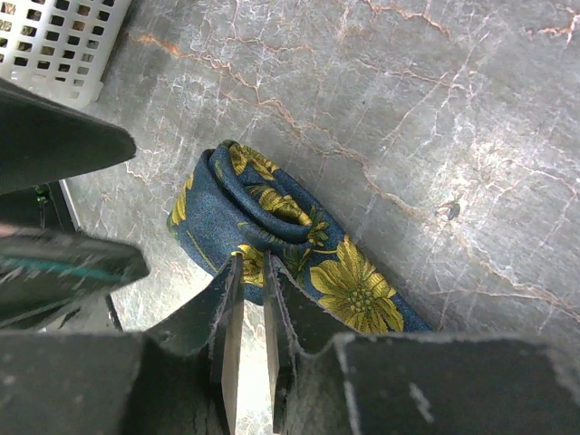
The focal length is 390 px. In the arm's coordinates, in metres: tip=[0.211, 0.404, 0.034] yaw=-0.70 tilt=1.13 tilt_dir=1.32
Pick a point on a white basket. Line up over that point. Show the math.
White basket: at (46, 47)
Going straight down, the gripper lands at: (253, 262)
Gap right in the picture ≈ -0.154 m
Gap up in the picture ≈ 0.130 m
Picture right, in the arm's axes = (cos(yaw), sin(yaw)) = (cos(-0.70), sin(-0.70)) = (0.765, -0.644)
Picture up, in the arm's axes = (-sin(yaw), cos(yaw)) = (0.644, 0.765)
Move = gap right × picture right + gap up × picture up = -0.154 × (0.765, -0.644) + 0.130 × (0.644, 0.765) = (-0.034, 0.199) m
New position = tip + move = (0.211, 0.404) + (-0.034, 0.199) = (0.177, 0.603) m
Distance to move = √((-0.034)² + 0.199²) = 0.202 m
Lined up to begin with (within 0.02 m)? 0.202 ≥ 0.02, so no
